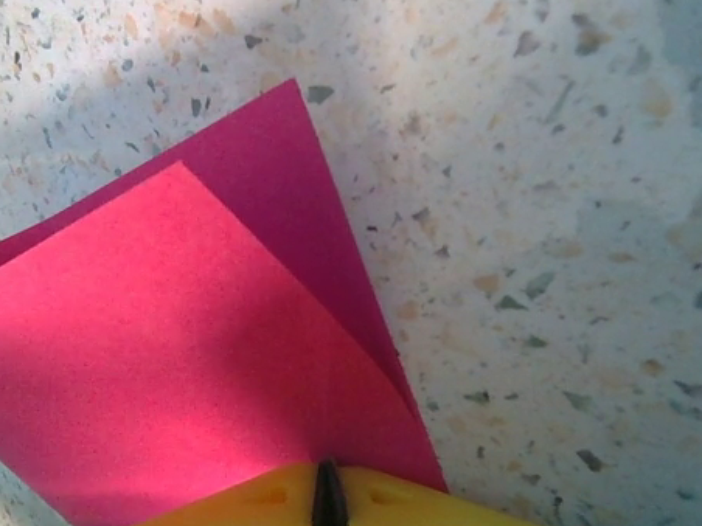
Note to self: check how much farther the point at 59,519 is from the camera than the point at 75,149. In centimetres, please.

around 4.9 centimetres

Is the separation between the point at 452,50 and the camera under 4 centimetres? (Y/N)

N

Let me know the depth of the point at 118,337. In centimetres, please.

around 9.6 centimetres

